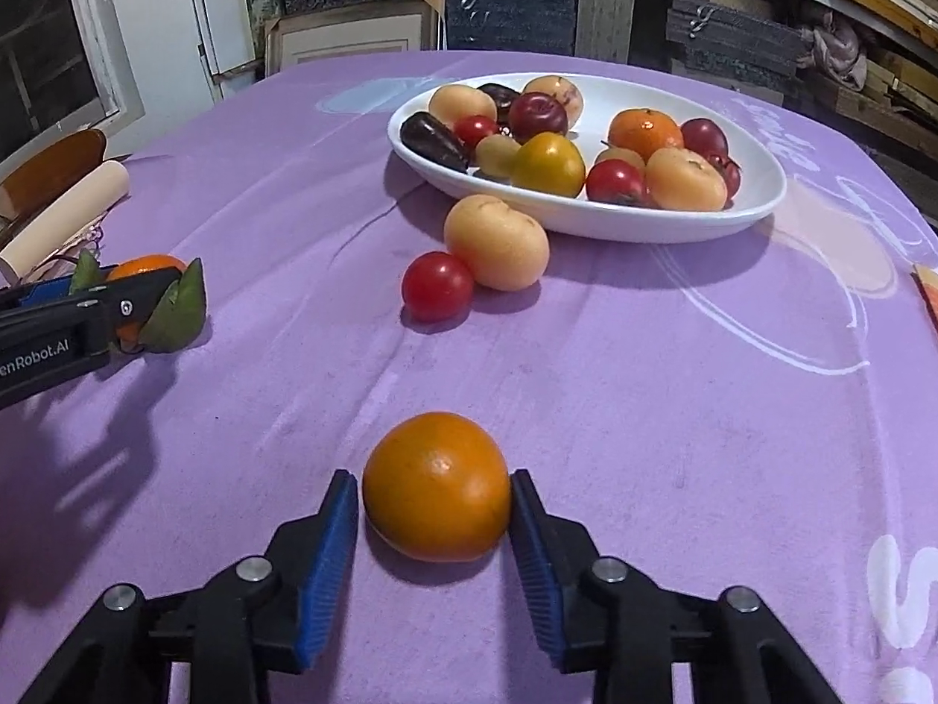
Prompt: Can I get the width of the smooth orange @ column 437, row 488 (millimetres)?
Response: 38

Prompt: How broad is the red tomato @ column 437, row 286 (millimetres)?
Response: 28

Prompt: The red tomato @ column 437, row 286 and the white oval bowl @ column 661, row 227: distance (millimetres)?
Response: 100

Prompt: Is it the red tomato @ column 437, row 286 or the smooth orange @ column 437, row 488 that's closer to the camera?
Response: smooth orange

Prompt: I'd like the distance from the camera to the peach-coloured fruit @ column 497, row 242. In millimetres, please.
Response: 167

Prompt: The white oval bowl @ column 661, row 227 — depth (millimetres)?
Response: 170

